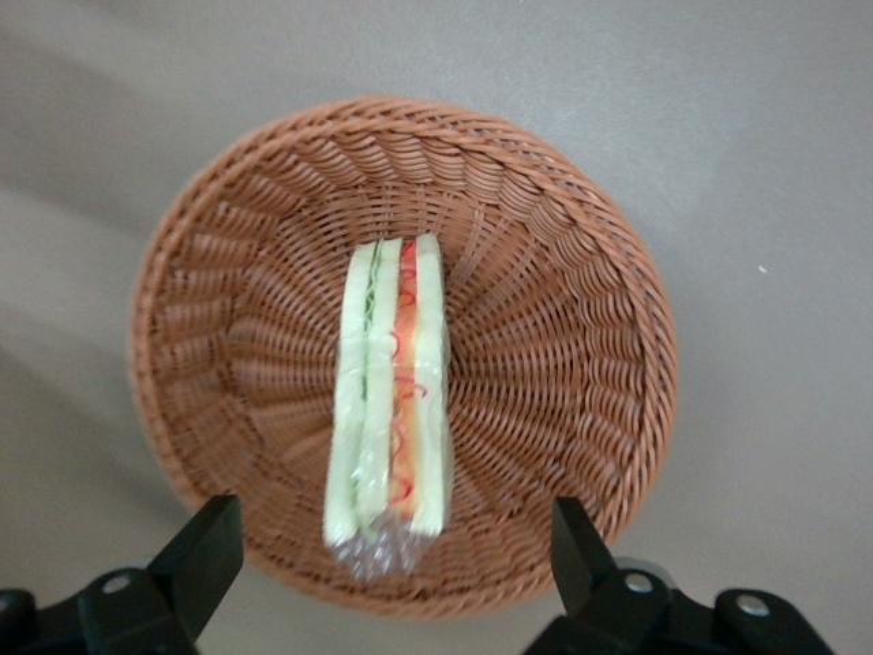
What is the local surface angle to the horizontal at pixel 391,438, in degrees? 40°
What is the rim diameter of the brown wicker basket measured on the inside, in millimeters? 274 mm
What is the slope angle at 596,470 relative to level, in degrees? 58°
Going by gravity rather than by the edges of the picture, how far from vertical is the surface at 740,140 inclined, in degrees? 90°
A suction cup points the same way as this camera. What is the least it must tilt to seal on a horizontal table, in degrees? 17°
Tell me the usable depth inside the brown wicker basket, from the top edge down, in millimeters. 49 mm
